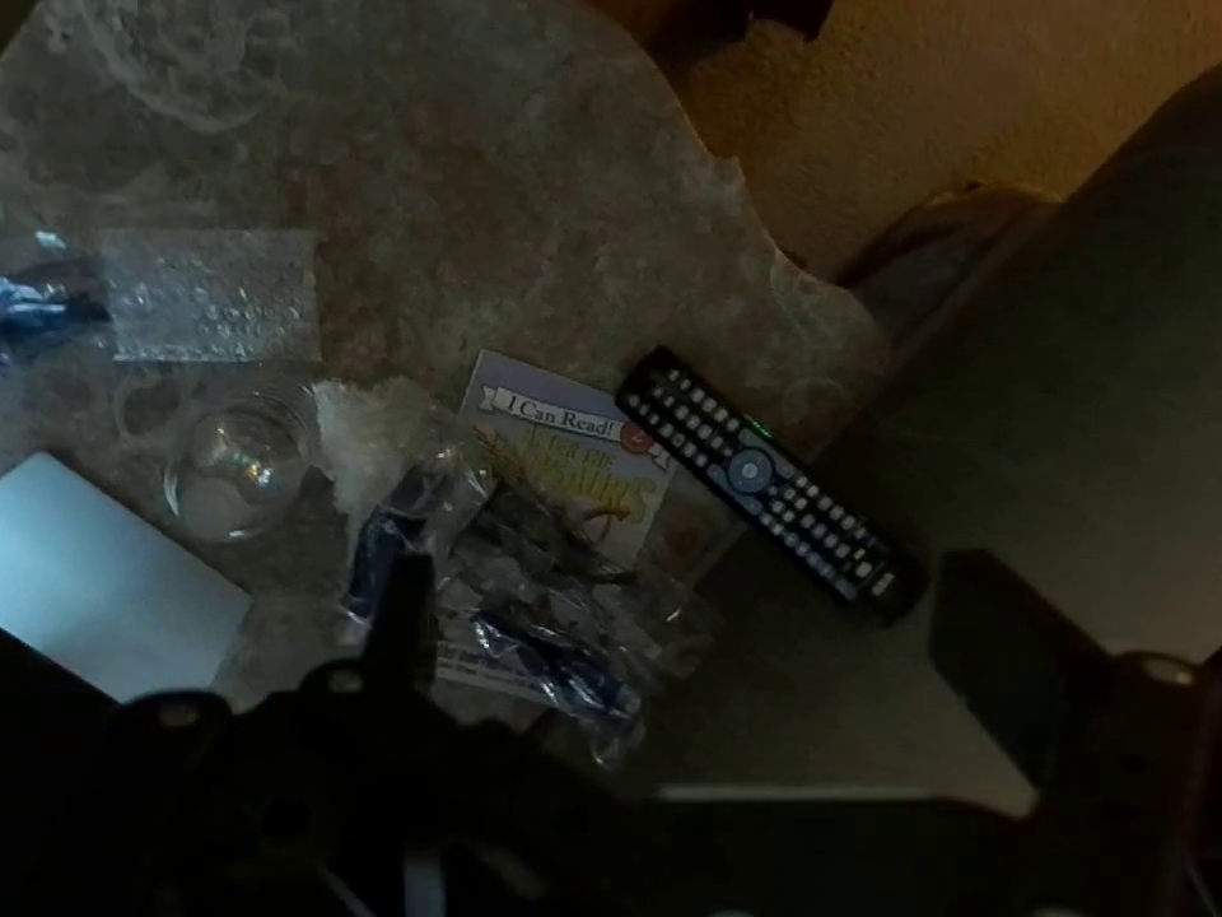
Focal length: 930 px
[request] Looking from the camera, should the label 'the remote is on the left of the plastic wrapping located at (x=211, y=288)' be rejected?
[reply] yes
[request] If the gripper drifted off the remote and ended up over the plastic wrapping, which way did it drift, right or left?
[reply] left
